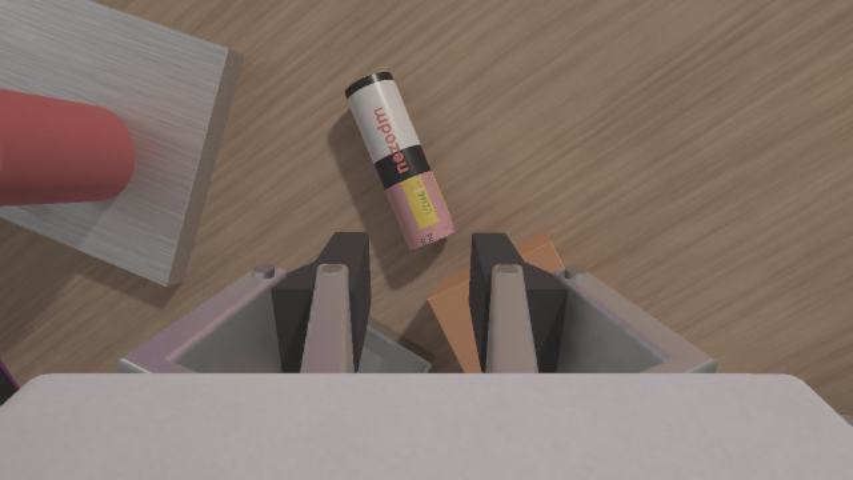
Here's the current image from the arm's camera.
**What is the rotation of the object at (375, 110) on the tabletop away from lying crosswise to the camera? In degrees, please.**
67

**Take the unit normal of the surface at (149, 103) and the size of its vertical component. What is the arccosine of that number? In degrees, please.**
0

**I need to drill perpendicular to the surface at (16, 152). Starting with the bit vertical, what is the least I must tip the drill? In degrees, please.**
90

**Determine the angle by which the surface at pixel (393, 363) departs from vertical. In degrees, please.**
90

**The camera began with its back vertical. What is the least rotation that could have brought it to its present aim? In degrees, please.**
78

